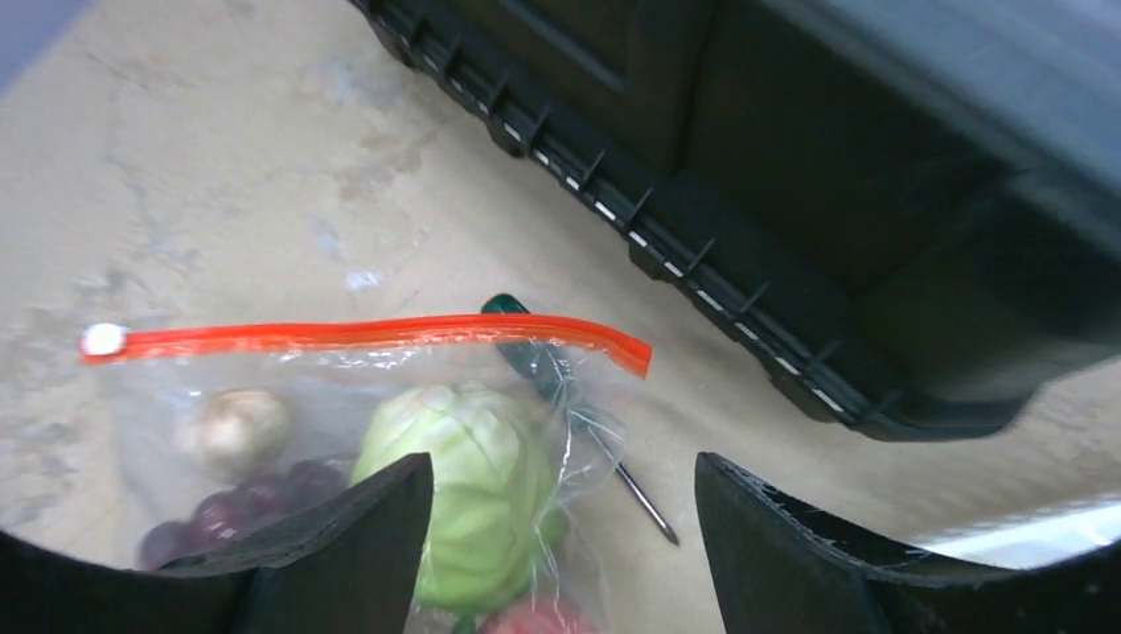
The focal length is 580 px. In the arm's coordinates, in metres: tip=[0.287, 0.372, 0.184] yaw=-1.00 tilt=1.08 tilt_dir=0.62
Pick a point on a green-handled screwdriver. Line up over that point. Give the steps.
Green-handled screwdriver: pixel (534, 357)
Where the gripper would land: (593, 496)
Gap right in the picture ≈ -0.026 m
Gap up in the picture ≈ 0.067 m
Picture right, in the arm's axes = (cos(yaw), sin(yaw)) = (cos(-1.00), sin(-1.00)) = (0.540, -0.841)
Picture up, in the arm's axes = (-sin(yaw), cos(yaw)) = (0.841, 0.540)
Move = gap right × picture right + gap up × picture up = -0.026 × (0.540, -0.841) + 0.067 × (0.841, 0.540) = (0.042, 0.058) m
Goal = tip + move = (0.287, 0.372) + (0.042, 0.058) = (0.329, 0.430) m
Distance to move = √(0.042² + 0.058²) = 0.072 m
Lined up before moving (within 0.02 m)? 0.072 ≥ 0.02, so no
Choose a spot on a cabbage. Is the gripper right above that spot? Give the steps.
Cabbage: pixel (460, 423)
Where the gripper would land: (593, 496)
Gap right in the picture ≈ -0.047 m
Gap up in the picture ≈ 0.024 m
Picture right, in the arm's axes = (cos(yaw), sin(yaw)) = (cos(-1.00), sin(-1.00)) = (0.540, -0.841)
Picture up, in the arm's axes = (-sin(yaw), cos(yaw)) = (0.841, 0.540)
Move = gap right × picture right + gap up × picture up = -0.047 × (0.540, -0.841) + 0.024 × (0.841, 0.540) = (-0.005, 0.052) m
Goal = tip + move = (0.287, 0.372) + (-0.005, 0.052) = (0.282, 0.424) m
Distance to move = √((-0.005)² + 0.052²) = 0.052 m
Lined up (within 0.02 m)? 0.052 ≥ 0.02, so no
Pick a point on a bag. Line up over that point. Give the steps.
Bag: pixel (266, 412)
Where the gripper would land: (593, 496)
Gap right in the picture ≈ -0.149 m
Gap up in the picture ≈ 0.036 m
Picture right, in the arm's axes = (cos(yaw), sin(yaw)) = (cos(-1.00), sin(-1.00)) = (0.540, -0.841)
Picture up, in the arm's axes = (-sin(yaw), cos(yaw)) = (0.841, 0.540)
Move = gap right × picture right + gap up × picture up = -0.149 × (0.540, -0.841) + 0.036 × (0.841, 0.540) = (-0.050, 0.145) m
Goal = tip + move = (0.287, 0.372) + (-0.050, 0.145) = (0.237, 0.517) m
Distance to move = √((-0.050)² + 0.145²) = 0.153 m
Lined up before moving (within 0.02 m)? 0.153 ≥ 0.02, so no
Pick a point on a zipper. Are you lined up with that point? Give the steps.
Zipper: pixel (110, 344)
Where the gripper would land: (593, 496)
Gap right in the picture ≈ -0.210 m
Gap up in the picture ≈ 0.064 m
Picture right, in the arm's axes = (cos(yaw), sin(yaw)) = (cos(-1.00), sin(-1.00)) = (0.540, -0.841)
Picture up, in the arm's axes = (-sin(yaw), cos(yaw)) = (0.841, 0.540)
Move = gap right × picture right + gap up × picture up = -0.210 × (0.540, -0.841) + 0.064 × (0.841, 0.540) = (-0.060, 0.211) m
Goal = tip + move = (0.287, 0.372) + (-0.060, 0.211) = (0.227, 0.583) m
Distance to move = √((-0.060)² + 0.211²) = 0.219 m
Lined up (within 0.02 m)? 0.219 ≥ 0.02, so no
